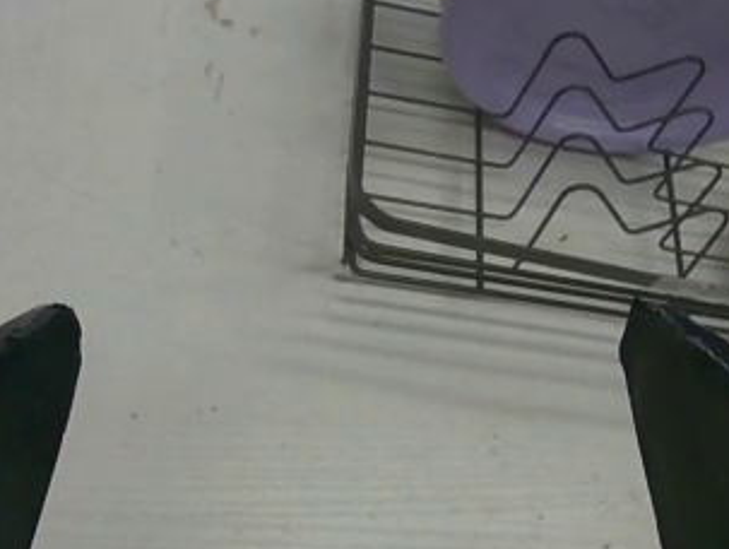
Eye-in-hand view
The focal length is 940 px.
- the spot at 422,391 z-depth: 43.8 centimetres.
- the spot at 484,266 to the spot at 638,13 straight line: 14.0 centimetres.
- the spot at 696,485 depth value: 12.2 centimetres.
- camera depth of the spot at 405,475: 42.0 centimetres.
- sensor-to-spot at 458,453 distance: 43.0 centimetres.
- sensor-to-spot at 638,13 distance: 41.7 centimetres.
